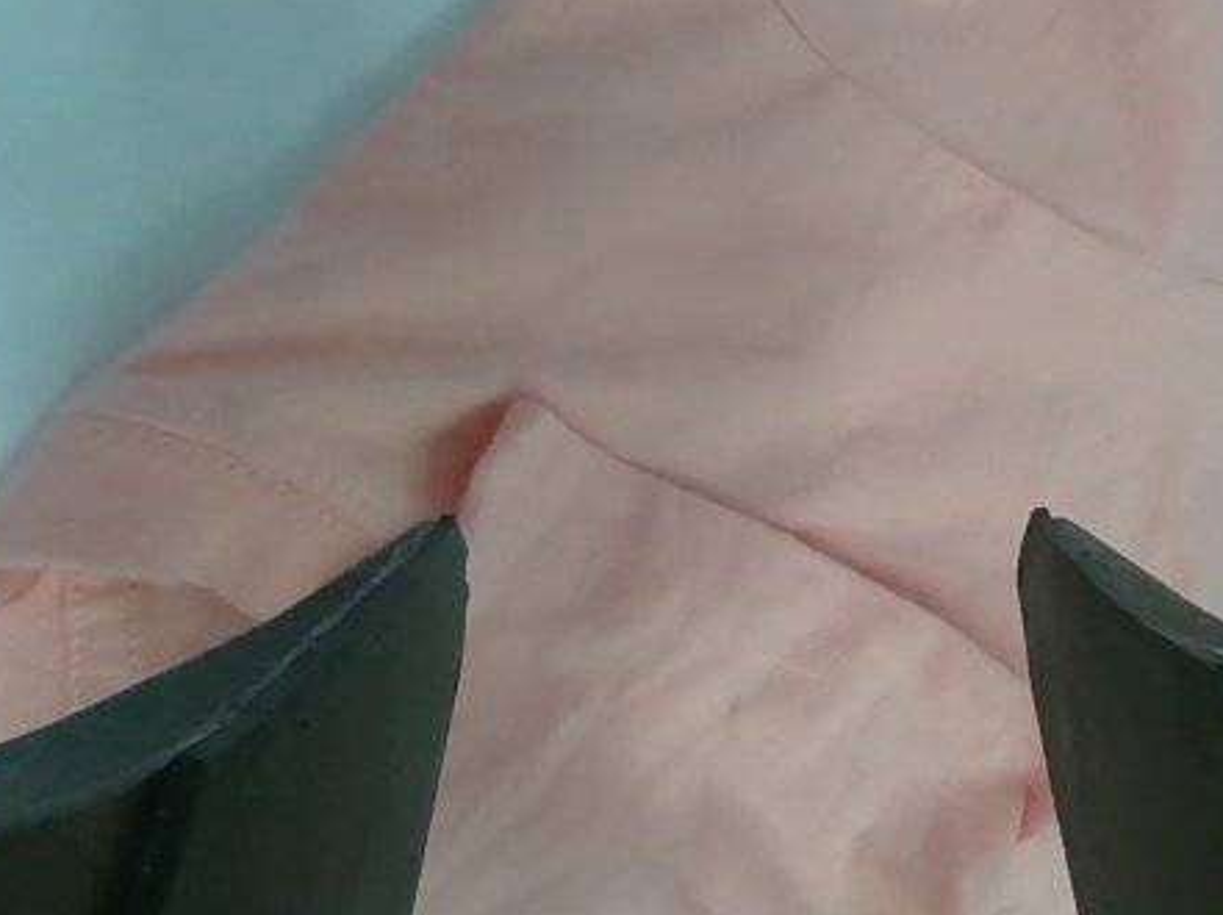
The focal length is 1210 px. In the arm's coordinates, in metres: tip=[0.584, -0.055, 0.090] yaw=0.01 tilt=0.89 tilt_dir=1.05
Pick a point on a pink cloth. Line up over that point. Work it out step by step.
Pink cloth: at (811, 267)
Where the gripper would land: (531, 445)
Gap right in the picture ~ 0.057 m
Gap up in the picture ~ 0.029 m
Picture right, in the arm's axes = (cos(yaw), sin(yaw)) = (cos(0.01), sin(0.01)) = (1.000, 0.010)
Picture up, in the arm's axes = (-sin(yaw), cos(yaw)) = (-0.010, 1.000)
Move = gap right * picture right + gap up * picture up = 0.057 * (1.000, 0.010) + 0.029 * (-0.010, 1.000) = (0.057, 0.030) m
Target = tip + move = (0.584, -0.055) + (0.057, 0.030) = (0.641, -0.025) m
Distance to move = sqrt(0.057**2 + 0.030**2) = 0.064 m
Lined up before the move (within 0.02 m)? 0.064 >= 0.02, so no
